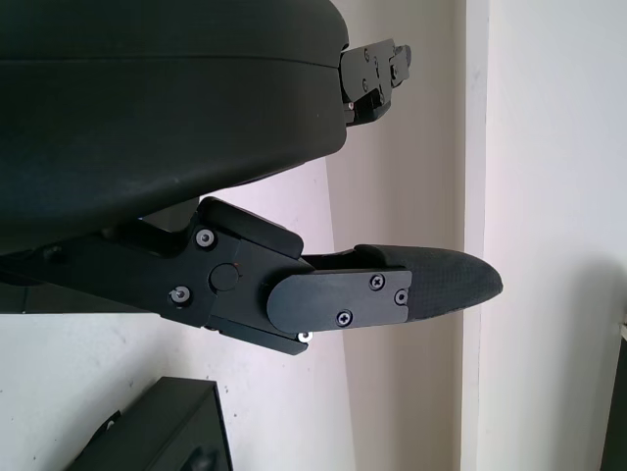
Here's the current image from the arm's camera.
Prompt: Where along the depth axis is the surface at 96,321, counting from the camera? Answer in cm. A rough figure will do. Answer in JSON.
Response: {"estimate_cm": 16}

